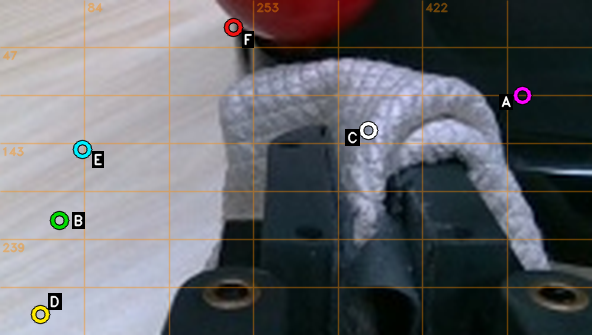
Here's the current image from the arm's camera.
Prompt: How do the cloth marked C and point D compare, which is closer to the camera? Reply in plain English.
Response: Should be the cloth marked C.

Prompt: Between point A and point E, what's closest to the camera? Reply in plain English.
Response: Point A, I think.

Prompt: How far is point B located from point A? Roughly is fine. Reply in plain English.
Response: I get 17 centimetres.

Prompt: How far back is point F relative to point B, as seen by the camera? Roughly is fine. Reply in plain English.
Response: The gap is 5 centimetres.

